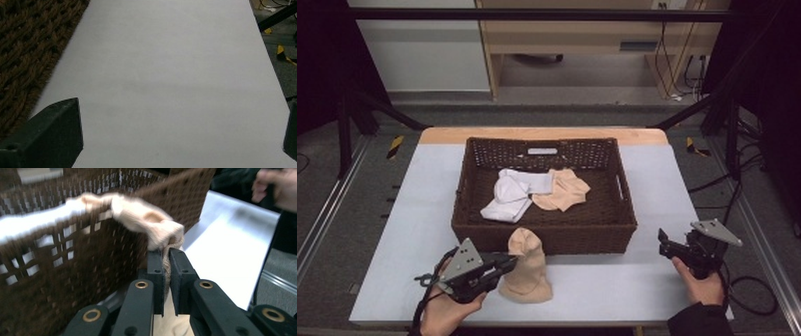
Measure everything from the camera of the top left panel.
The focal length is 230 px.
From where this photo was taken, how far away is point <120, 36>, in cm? The camera is 26.4 centimeters from point <120, 36>.
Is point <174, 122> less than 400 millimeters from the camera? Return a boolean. true
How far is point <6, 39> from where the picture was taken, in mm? The camera is 165 millimeters from point <6, 39>.
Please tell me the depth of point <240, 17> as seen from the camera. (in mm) Around 289 millimeters.
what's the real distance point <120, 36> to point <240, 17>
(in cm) I'd say 15.7 centimeters.
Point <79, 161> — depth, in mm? Point <79, 161> sits about 162 millimeters away.
